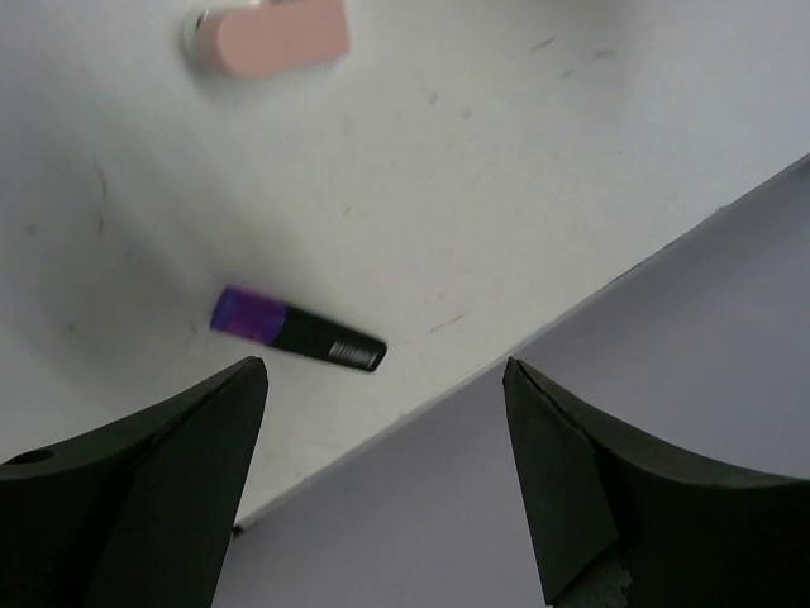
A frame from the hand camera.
Which direction, left or right, aligns the end effector with the small pink stapler at (271, 36)?
Left
Do I correct left or right to get aligned with the purple highlighter at (298, 328)?
Left
Would the purple highlighter at (298, 328) remain out ahead of the end effector after it moves 11 cm forward?
No
Estimate depth: the small pink stapler at (271, 36).
Approx. 17.5 cm
